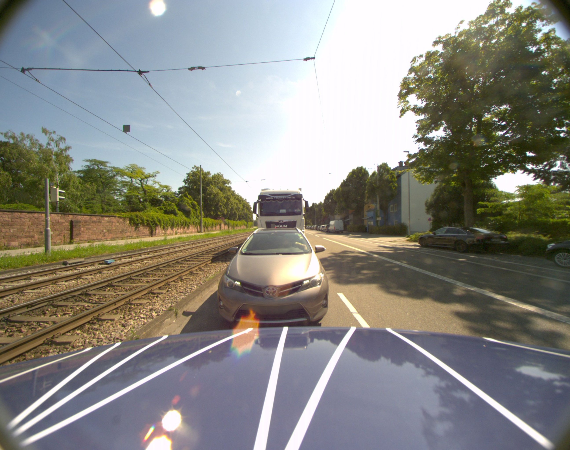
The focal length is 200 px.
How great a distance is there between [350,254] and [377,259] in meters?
1.84

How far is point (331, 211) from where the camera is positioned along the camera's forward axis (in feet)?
203

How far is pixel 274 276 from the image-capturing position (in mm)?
2954

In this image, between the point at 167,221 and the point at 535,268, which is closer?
the point at 535,268

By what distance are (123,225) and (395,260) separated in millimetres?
21210

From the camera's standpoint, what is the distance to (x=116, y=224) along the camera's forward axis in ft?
55.7

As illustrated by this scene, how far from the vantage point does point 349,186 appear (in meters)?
41.0

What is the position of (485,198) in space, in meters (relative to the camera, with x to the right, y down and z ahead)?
(17.91, -2.59, 18.04)

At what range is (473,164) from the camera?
12.5 m

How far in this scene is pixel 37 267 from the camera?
276 inches

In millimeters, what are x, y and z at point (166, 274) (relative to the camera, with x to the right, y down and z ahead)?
(-4210, 1661, 7041)

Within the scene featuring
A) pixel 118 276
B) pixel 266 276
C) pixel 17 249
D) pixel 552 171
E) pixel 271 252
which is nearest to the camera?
pixel 266 276

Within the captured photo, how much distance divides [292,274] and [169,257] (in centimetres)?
964

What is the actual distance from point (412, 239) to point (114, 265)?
854 inches

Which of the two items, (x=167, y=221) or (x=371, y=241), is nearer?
(x=371, y=241)

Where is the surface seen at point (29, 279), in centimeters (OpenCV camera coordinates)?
(-780, 158, 607)

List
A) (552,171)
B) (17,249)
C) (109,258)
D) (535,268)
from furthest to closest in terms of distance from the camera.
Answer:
(552,171), (17,249), (109,258), (535,268)

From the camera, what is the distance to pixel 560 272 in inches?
281

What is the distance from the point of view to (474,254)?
36.2ft

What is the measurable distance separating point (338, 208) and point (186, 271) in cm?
5031

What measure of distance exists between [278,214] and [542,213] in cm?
2008

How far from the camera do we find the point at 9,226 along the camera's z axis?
10446 mm
